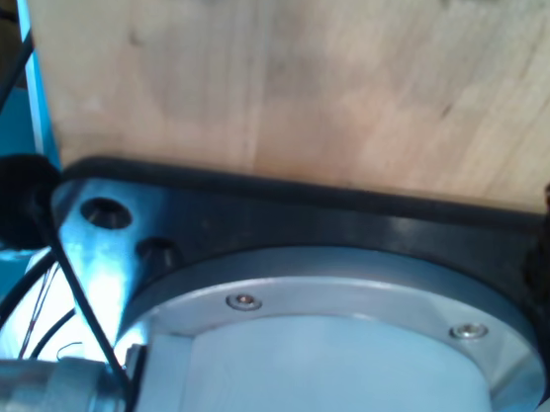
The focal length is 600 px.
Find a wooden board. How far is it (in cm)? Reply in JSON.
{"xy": [402, 67], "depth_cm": 11.0}
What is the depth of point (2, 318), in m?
0.216
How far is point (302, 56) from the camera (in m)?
0.110
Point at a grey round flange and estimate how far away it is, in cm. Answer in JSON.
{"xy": [418, 296], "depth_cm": 13.5}
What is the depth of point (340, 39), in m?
0.106
